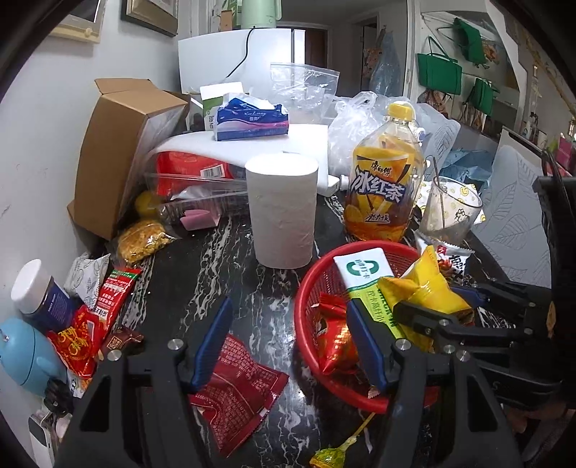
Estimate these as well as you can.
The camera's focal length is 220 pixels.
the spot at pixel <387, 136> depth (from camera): 21.9 cm
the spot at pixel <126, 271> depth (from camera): 25.8 cm
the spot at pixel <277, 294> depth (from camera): 25.3 cm
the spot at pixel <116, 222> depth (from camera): 29.3 cm
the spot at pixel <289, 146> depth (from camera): 37.7 cm
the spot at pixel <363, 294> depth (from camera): 17.4 cm
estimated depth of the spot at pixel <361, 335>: 9.2 cm
